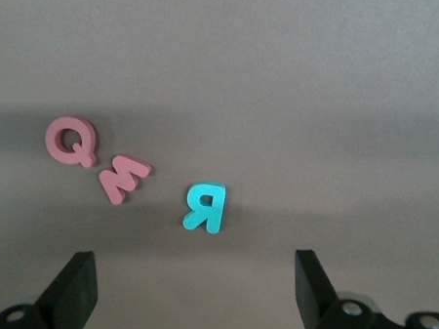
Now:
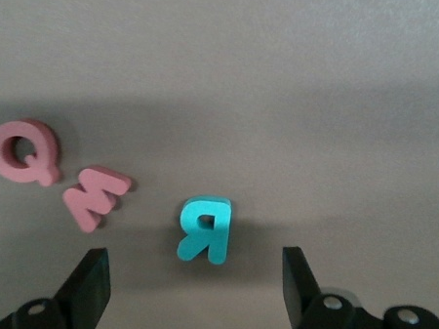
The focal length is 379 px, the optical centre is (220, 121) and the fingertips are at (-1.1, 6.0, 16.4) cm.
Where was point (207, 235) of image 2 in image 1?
[206, 210]
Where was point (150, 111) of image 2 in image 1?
[169, 115]
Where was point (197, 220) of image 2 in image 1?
[199, 199]
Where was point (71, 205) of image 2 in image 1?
[104, 183]
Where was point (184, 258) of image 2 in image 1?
[188, 227]
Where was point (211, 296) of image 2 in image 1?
[206, 258]
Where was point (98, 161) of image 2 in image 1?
[126, 151]
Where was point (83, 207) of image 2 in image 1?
[113, 185]
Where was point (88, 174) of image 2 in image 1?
[119, 160]
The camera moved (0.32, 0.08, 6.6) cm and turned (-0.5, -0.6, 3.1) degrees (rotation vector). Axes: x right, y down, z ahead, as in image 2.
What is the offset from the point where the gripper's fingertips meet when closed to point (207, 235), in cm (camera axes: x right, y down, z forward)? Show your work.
Same point in image 1: (206, 210)
Lens distortion: small
Without the rotation = (206, 210) rotated by (0.5, 0.6, -3.1) degrees = (215, 207)
Disparity in y = 207 − 235 = -28 px
Pixels from centre = 207 − 121 = 86 px
Depth = (focal length × move down − pixels from centre × move ahead) ÷ disparity = (379 × 0.08 − 86 × 6.6) ÷ (-28) = (30.32 − 567.6) ÷ (-28) = -537.28 ÷ (-28) = 19.2 cm
Right of the camera = (x − centre x) × depth ÷ focal length = (207 − 220) × 19.2 ÷ 379 = -0.7 cm
Down from the camera = (y − centre y) × depth ÷ focal length = (235 − 121) × 19.2 ÷ 379 = 5.8 cm
Offset = (right, down, depth) − fingertips = (-0.7, 5.8, 19.2) − (-1.1, 6.0, 16.4) = (0.4, -0.2, 2.8) cm
If I closed now, would that point be between the fingertips? no
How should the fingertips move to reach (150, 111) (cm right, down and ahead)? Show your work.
Same point in image 1: (169, 115)
Lens distortion: small
Without the rotation = (169, 115) rotated by (0.5, 0.6, -3.1) degrees = (173, 114)
Disparity in x = 173 − 150 = 23 px
Pixels from centre = 173 − 220 = -47 px
Depth = (focal length × move right − pixels from centre × move ahead) ÷ disparity = (379 × 0.32 − (-47) × 6.6) ÷ 23 = (121.28 − (-310.2)) ÷ 23 = 431.48 ÷ 23 = 18.8 cm
Right of the camera = (x − centre x) × depth ÷ focal length = (150 − 220) × 18.8 ÷ 379 = -3.5 cm
Down from the camera = (y − centre y) × depth ÷ focal length = (111 − 121) × 18.8 ÷ 379 = -0.5 cm
Offset = (right, down, depth) − fingertips = (-3.5, -0.5, 18.8) − (-1.1, 6.0, 16.4) = (-2.4, -6.5, 2.4) cm
If I closed now, would that point be between the fingertips? no
